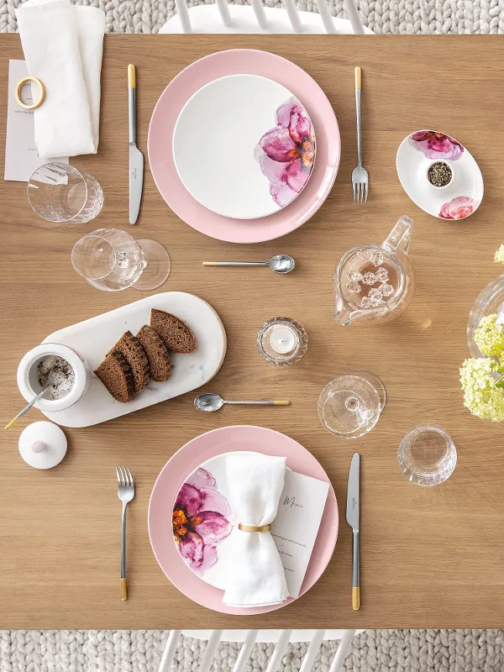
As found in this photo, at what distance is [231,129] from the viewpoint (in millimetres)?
1124

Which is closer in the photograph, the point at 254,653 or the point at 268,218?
the point at 268,218

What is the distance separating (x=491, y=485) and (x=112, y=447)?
656mm

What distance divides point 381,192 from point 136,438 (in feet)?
2.00

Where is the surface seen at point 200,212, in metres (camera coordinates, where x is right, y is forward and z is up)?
(-0.09, 1.12, 0.22)

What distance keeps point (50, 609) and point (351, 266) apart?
30.8 inches

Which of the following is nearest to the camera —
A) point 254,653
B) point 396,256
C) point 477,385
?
point 477,385

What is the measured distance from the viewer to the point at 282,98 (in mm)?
1108

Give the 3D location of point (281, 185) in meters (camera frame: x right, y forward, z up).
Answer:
(0.05, 1.11, 0.26)

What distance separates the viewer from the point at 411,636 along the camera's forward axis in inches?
75.0

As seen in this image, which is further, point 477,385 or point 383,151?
point 383,151

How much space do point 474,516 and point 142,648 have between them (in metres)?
1.29

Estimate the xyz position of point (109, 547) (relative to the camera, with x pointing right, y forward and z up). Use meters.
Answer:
(-0.25, 1.10, -0.37)

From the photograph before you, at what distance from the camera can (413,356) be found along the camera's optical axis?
110cm

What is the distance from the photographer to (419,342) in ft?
3.62

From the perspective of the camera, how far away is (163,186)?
1.12m

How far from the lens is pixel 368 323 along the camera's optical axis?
1.10 m

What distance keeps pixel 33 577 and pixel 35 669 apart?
109 cm

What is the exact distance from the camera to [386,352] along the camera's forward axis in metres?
1.10

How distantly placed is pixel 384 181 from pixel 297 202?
16 cm

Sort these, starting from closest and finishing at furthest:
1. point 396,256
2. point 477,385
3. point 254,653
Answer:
1. point 477,385
2. point 396,256
3. point 254,653

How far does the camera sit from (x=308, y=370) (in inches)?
43.5

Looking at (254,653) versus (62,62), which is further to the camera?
(254,653)
